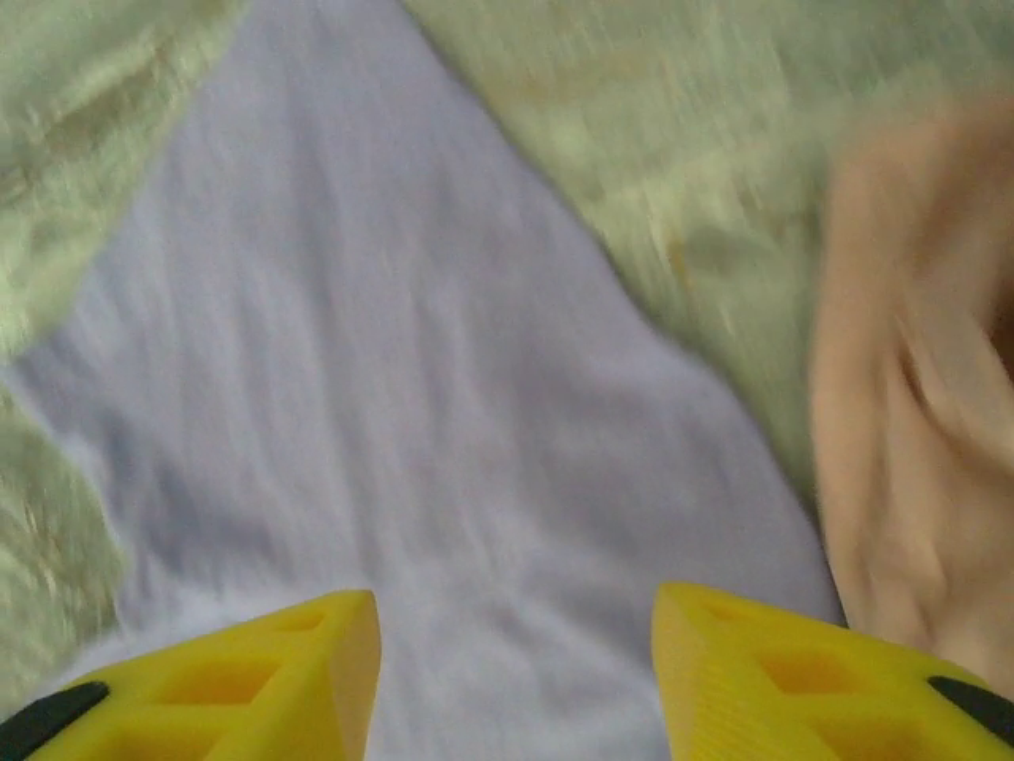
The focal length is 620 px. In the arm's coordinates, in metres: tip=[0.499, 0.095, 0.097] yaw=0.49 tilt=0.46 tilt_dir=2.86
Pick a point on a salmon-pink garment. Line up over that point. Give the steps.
Salmon-pink garment: pixel (913, 347)
Going straight down, the gripper lands at: (608, 480)
Offset right in the picture ≈ 0.064 m
Offset up in the picture ≈ 0.037 m
Picture right, in the arm's axes = (cos(yaw), sin(yaw)) = (cos(0.49), sin(0.49)) = (0.882, 0.471)
Picture up, in the arm's axes = (-sin(yaw), cos(yaw)) = (-0.471, 0.882)
Move = offset right * picture right + offset up * picture up = 0.064 * (0.882, 0.471) + 0.037 * (-0.471, 0.882) = (0.039, 0.063) m
Goal = tip + move = (0.499, 0.095) + (0.039, 0.063) = (0.538, 0.158) m
Distance to move = sqrt(0.039^2 + 0.063^2) = 0.074 m
Lined up already (within 0.02 m)? 0.074 >= 0.02, so no
